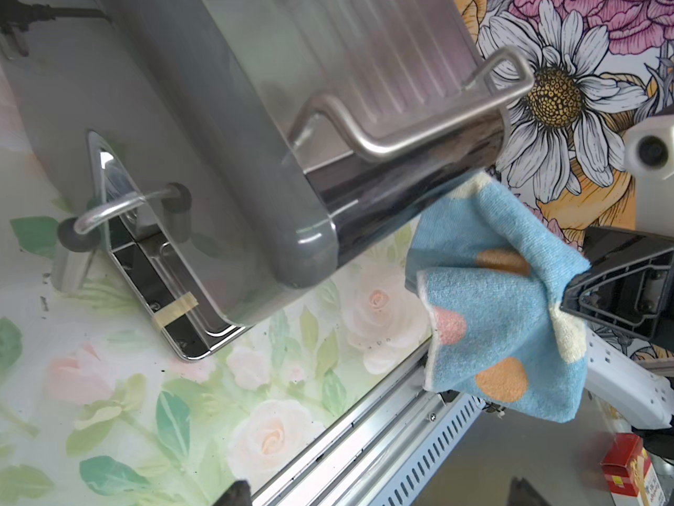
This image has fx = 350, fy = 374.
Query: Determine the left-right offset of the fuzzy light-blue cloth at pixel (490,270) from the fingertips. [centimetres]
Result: 7.9 to the right
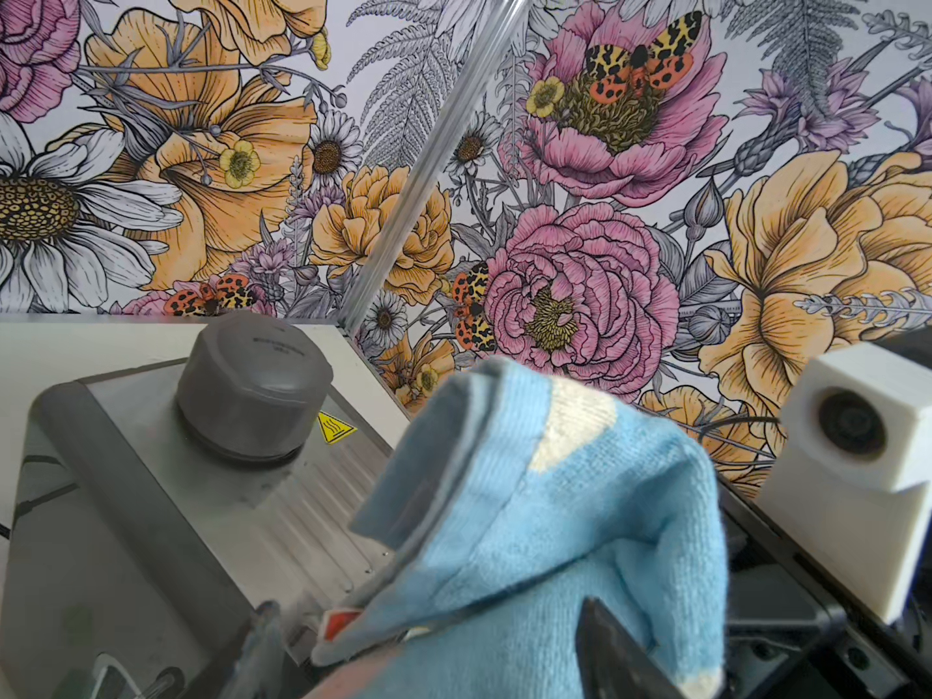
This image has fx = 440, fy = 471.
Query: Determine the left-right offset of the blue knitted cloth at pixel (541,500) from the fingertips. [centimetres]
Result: 3.1 to the right
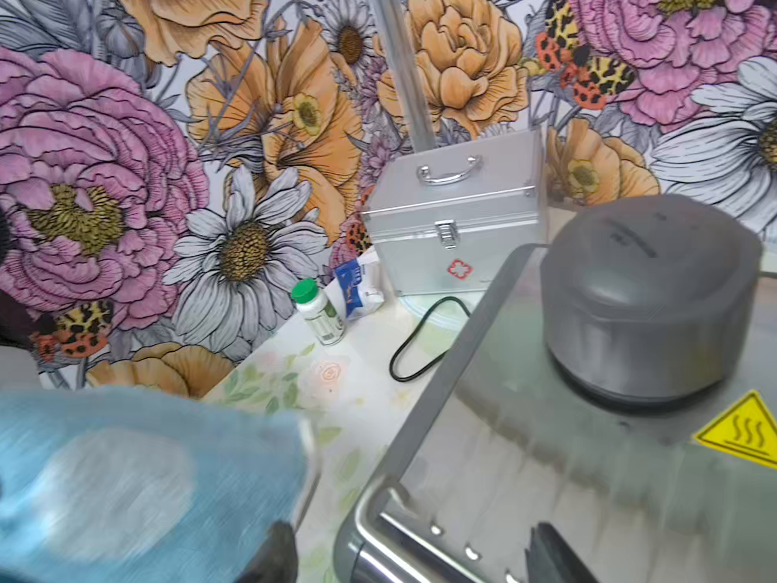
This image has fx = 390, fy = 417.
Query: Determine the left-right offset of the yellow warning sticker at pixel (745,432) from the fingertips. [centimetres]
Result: 12.2 to the right
